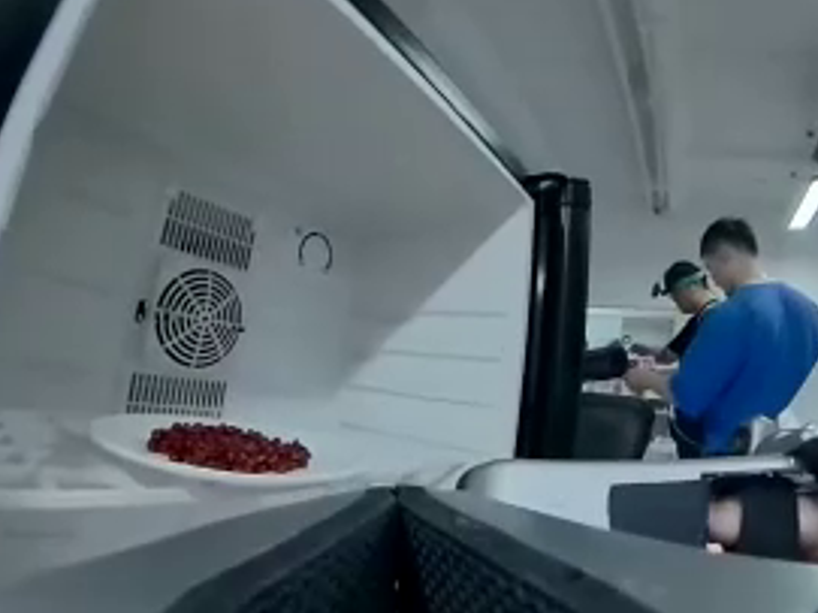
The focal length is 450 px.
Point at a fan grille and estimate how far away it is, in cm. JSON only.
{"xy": [200, 312], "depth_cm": 34.9}
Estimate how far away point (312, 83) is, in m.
0.257
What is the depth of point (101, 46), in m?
0.217
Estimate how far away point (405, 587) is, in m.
0.098
